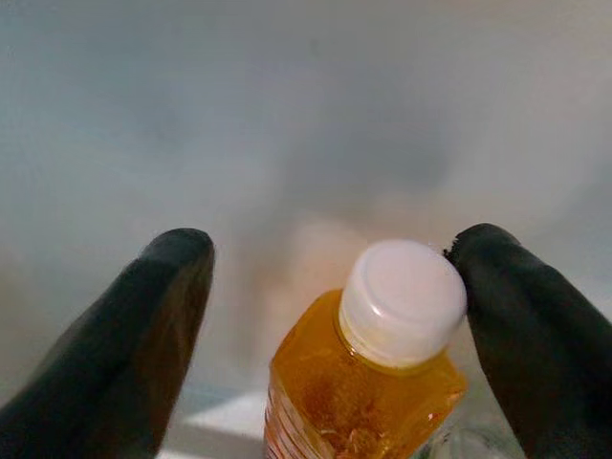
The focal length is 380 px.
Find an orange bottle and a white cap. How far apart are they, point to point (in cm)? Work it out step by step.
Orange bottle: at (369, 391), depth ≈ 9.0 cm
White cap: at (402, 302), depth ≈ 8.0 cm
Difference in the image plane ≈ 2.4 cm
Depth difference = 9.0 - 8.0 = 1.0 cm
Total distance = √(difference in the image plane² + depth difference²) = √(2.4² + 1.0²) = 2.6 cm
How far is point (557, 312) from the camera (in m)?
0.065
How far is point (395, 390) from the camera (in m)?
0.090
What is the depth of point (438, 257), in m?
0.089
